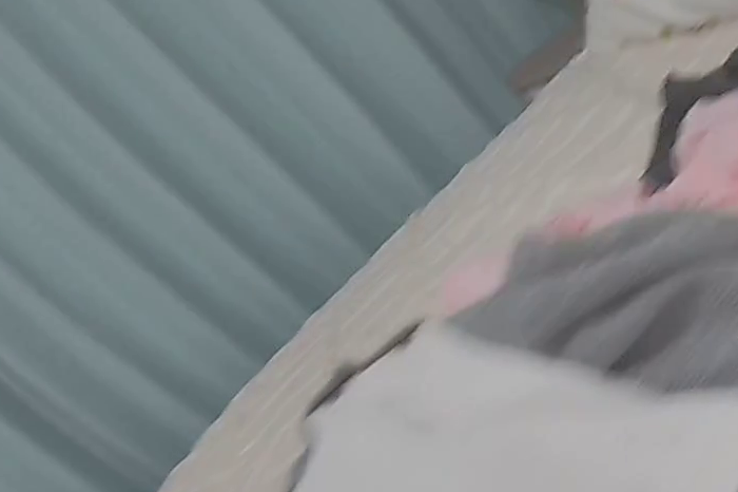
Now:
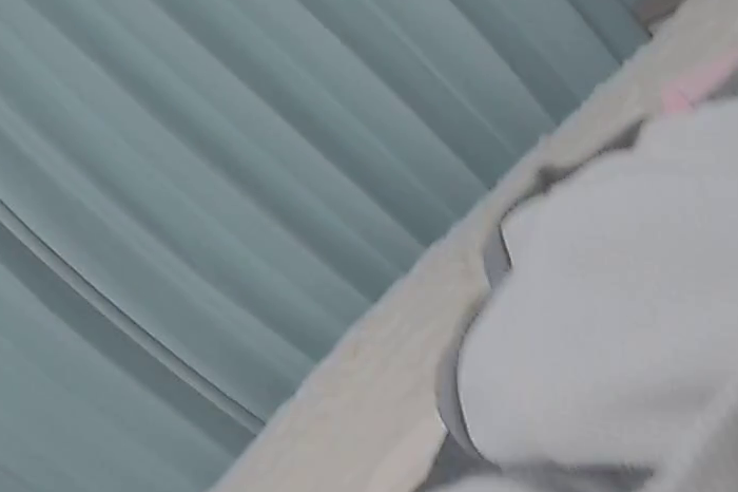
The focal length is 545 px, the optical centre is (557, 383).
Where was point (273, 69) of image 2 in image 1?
[161, 138]
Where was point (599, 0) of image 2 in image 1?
[476, 70]
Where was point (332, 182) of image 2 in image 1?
[217, 249]
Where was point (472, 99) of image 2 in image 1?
[352, 169]
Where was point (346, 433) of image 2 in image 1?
out of view
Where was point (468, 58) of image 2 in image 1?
[348, 129]
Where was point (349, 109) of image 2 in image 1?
[233, 178]
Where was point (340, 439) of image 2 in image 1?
out of view
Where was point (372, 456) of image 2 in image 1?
out of view
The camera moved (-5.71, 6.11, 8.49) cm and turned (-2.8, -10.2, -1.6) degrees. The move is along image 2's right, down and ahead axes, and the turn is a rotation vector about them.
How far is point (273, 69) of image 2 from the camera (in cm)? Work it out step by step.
Same point in image 1: (161, 138)
Lens distortion: too large to triangulate
Depth by eye ≈ 94.0 cm
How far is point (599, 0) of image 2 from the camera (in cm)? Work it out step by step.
Same point in image 1: (476, 70)
Lens distortion: too large to triangulate
Depth by eye ≈ 111.5 cm
